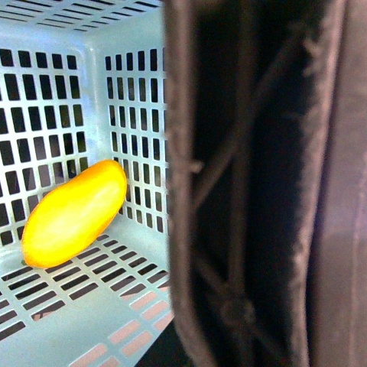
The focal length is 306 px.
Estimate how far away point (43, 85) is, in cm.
26.8
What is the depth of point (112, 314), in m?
0.24
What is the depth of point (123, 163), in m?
0.32
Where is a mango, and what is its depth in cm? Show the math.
Position in the image: (73, 215)
Opposite edges: (53, 189), (94, 240)
Size in pixels = sqrt((94 - 53)**2 + (240 - 189)**2) = 65 px
Actual size ~ 6.1 cm
Distance = focal length * actual size / size in pixels = 306 * 6.1 / 65 = 28.7 cm
